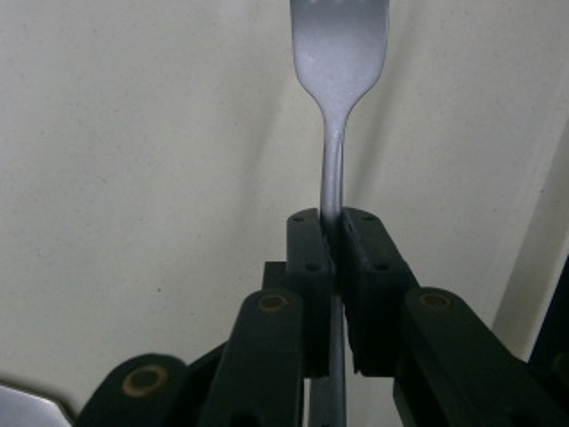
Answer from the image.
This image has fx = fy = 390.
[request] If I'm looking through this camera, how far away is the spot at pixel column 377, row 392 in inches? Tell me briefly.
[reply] 6.0 inches or so.
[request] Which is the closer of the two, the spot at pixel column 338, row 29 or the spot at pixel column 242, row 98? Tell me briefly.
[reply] Should be the spot at pixel column 338, row 29.
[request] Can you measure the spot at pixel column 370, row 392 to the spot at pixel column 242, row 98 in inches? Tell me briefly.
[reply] That's roughly 4.9 inches.
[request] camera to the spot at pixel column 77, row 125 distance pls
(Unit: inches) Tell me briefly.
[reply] The depth is 5.9 inches.
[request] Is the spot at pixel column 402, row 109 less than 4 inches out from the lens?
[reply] nope
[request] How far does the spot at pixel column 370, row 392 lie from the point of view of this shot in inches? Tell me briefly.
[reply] Around 6.0 inches.
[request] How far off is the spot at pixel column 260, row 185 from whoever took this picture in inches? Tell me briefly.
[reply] Somewhere near 5.9 inches.
